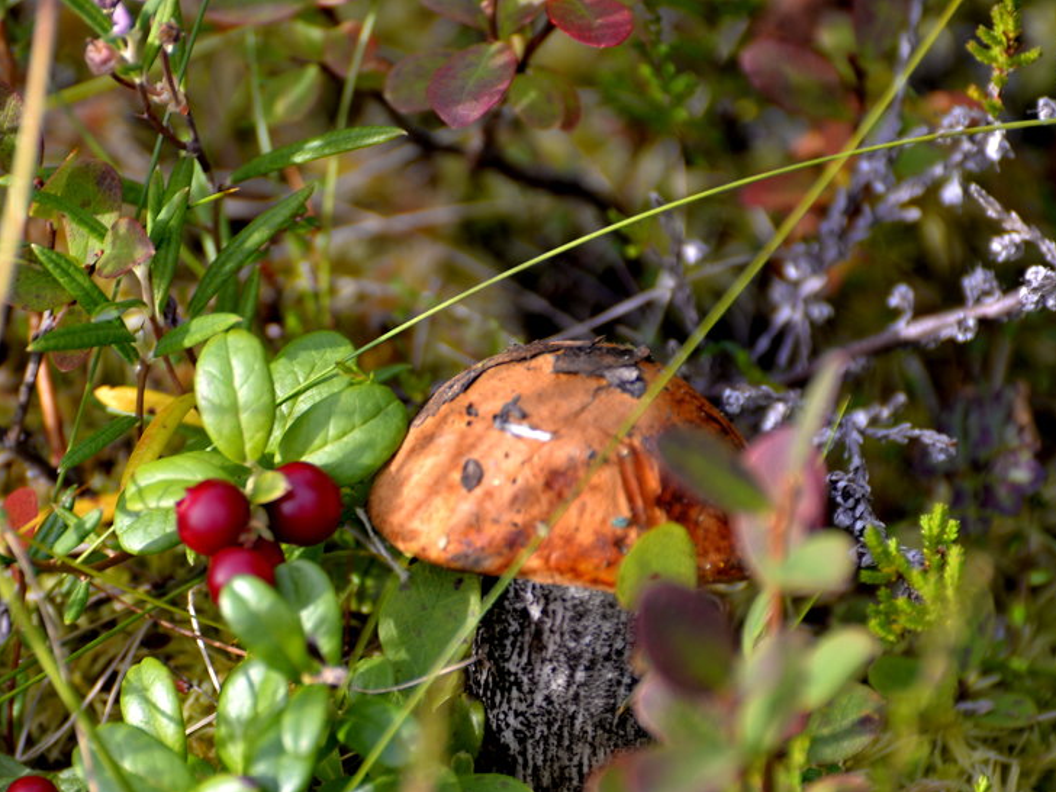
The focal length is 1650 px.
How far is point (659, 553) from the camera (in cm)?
18.8
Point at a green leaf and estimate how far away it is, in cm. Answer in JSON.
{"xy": [316, 150], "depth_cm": 22.9}
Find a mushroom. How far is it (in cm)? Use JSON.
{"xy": [569, 578], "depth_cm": 20.1}
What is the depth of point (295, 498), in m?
0.198
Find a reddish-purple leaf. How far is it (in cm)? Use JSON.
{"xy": [657, 789], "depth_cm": 15.1}
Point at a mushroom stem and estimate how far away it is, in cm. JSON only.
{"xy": [560, 726], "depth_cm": 22.3}
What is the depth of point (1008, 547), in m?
0.287
